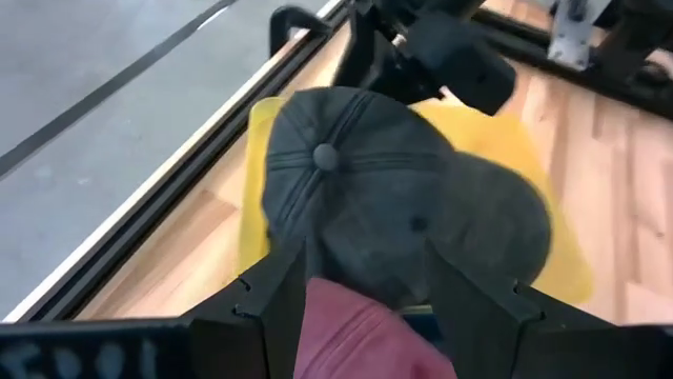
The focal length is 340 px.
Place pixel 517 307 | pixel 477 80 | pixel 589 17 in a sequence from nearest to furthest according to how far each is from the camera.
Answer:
pixel 517 307 < pixel 477 80 < pixel 589 17

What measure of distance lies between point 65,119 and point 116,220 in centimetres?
146.5

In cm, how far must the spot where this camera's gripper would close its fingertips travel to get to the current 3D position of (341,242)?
8.0

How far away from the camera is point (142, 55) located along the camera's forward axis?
161.0 cm

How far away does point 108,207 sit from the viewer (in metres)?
1.193

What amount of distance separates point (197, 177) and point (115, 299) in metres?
0.122

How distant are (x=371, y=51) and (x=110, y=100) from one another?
1.585 meters

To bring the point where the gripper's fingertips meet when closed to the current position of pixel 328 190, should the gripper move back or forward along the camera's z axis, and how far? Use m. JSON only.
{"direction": "forward", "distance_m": 0.088}

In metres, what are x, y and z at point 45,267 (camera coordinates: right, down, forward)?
(-0.923, 0.236, 1.058)

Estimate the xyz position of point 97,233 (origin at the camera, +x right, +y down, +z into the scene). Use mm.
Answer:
(-198, 33, 275)

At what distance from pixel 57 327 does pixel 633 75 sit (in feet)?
2.042

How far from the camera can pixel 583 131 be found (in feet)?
1.405

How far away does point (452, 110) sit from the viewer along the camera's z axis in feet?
1.343

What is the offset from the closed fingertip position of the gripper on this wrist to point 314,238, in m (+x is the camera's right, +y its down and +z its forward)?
(-0.024, 0.006, 0.079)

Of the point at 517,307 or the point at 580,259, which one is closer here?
the point at 517,307

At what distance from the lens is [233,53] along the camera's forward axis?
1702 millimetres

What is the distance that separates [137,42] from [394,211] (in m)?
1.934

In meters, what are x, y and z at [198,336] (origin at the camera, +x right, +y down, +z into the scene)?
(-0.015, 0.015, 0.036)

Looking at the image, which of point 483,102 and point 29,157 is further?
point 29,157

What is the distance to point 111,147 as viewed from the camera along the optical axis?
1.330m

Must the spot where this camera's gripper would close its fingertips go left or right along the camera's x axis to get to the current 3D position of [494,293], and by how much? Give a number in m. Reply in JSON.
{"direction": "right", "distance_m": 0.022}

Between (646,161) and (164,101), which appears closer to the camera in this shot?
(646,161)

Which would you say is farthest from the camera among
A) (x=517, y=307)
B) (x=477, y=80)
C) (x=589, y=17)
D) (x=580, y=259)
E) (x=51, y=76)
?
(x=51, y=76)

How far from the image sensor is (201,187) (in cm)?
32.0

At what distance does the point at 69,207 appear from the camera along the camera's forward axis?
117.6cm

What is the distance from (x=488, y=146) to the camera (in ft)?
1.288

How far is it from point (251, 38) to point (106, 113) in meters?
0.790
